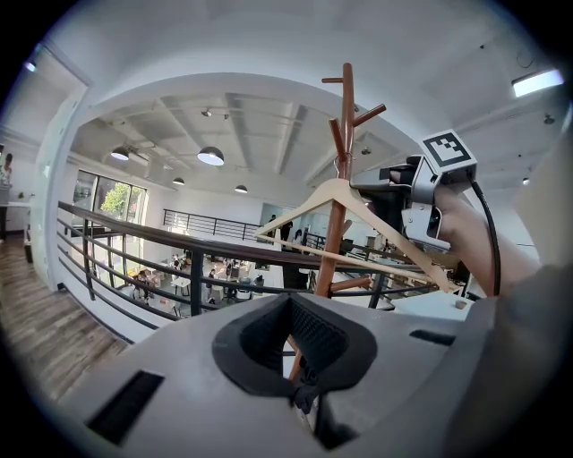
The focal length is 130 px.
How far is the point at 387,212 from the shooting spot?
19.7 centimetres

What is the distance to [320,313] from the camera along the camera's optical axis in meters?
0.07

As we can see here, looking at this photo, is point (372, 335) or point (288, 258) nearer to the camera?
point (372, 335)

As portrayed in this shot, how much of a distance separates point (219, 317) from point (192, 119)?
4.46 m

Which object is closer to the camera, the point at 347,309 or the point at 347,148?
the point at 347,309

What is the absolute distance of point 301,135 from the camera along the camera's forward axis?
3.33 m

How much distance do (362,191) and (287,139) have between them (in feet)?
13.61

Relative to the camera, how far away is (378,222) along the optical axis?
194 millimetres

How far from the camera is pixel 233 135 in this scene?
3.19 metres

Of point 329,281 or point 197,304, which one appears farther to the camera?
point 197,304

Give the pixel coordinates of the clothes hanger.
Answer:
(301, 207)

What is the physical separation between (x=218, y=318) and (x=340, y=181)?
0.28 metres

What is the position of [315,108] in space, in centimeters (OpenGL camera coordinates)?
(24.2, 103.7, -93.1)

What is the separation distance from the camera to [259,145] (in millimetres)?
3956

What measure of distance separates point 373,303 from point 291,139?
4.26 m

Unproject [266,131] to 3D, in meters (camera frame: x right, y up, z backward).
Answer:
(-0.593, 2.708, -3.300)

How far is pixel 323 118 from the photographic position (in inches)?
102.69

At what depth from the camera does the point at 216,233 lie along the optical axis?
5.87 meters
